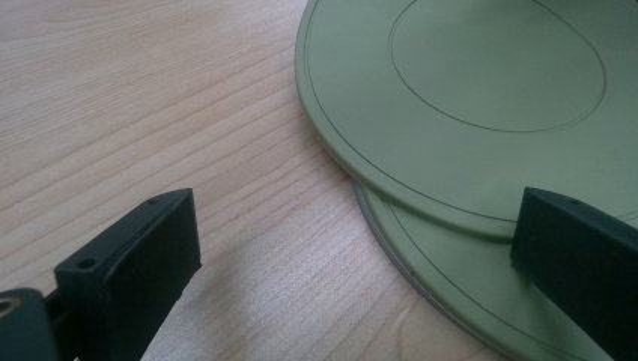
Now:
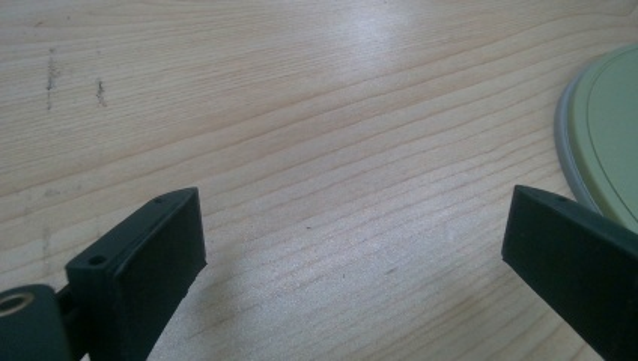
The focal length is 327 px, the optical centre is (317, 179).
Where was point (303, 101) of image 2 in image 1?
[76, 153]
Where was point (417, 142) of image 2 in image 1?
[197, 175]
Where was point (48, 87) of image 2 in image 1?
out of view
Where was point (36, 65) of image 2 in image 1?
out of view
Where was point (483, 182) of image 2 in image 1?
[265, 208]
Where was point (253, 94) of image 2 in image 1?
[19, 155]
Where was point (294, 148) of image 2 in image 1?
[55, 211]
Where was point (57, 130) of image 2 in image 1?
out of view
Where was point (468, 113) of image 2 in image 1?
[260, 129]
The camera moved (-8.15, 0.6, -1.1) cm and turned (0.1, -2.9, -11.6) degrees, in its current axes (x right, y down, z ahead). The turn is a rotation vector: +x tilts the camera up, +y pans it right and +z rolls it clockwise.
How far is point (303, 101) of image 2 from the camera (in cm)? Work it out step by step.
Same point in image 1: (76, 153)
Lens distortion: small
With the camera's turn undone = (76, 153) rotated by (-0.1, 2.9, 11.6) degrees = (110, 110)
Parallax in x = 110 - 303 = -193 px
Pixels from centre = 110 - 317 = -207 px
Depth = (focal length × move right - pixels from centre × move ahead) / parallax = (327 × (-8.15) - (-207) × (-1.1)) / (-193) = (-2665.05 - 227.7) / (-193) = -2892.75 / (-193) = 15.0 cm
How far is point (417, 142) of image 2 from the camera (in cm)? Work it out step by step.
Same point in image 1: (197, 175)
Lens distortion: small
With the camera's turn undone = (197, 175) rotated by (-0.1, 2.9, 11.6) degrees = (218, 154)
Parallax in x = 218 - 417 = -199 px
Pixels from centre = 218 - 317 = -99 px
Depth = (focal length × move right - pixels from centre × move ahead) / parallax = (327 × (-8.15) - (-99) × (-1.1)) / (-199) = (-2665.05 - 108.9) / (-199) = -2773.95 / (-199) = 13.9 cm
